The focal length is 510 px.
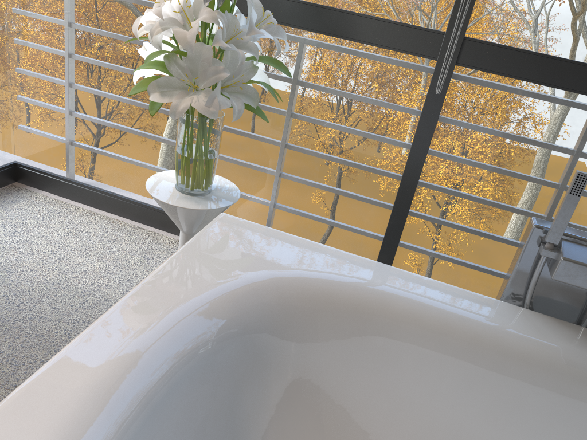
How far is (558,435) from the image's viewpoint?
3.86 feet

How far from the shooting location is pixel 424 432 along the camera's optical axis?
4.05 feet

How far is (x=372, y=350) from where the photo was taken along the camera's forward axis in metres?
1.25

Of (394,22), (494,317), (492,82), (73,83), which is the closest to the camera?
(494,317)

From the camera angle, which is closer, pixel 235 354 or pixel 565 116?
pixel 235 354

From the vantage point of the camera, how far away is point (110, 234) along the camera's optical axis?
87.7 inches

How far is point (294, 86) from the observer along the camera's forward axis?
534cm

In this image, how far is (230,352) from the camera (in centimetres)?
111

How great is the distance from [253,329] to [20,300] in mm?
1022

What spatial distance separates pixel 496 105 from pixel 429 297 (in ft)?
107

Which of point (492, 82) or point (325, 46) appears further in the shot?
point (325, 46)

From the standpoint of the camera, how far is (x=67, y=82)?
20.9 ft

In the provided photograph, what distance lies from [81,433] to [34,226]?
1626 mm

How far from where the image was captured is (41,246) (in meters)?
2.05

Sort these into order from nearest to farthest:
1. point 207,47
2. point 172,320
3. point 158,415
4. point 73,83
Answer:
1. point 158,415
2. point 172,320
3. point 207,47
4. point 73,83

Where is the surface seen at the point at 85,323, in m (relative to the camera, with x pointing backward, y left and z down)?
(-1.70, 0.70, 0.36)

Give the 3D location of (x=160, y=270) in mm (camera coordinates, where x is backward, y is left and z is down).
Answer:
(-1174, 308, 129)

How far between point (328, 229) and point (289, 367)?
60704mm

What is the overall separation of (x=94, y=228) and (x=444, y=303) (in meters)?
1.60

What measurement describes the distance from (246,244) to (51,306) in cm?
84

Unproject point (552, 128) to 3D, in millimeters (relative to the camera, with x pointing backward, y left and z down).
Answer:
(-13931, -7109, -2382)

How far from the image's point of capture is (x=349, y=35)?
1773mm

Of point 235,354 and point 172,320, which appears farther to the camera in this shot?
point 235,354
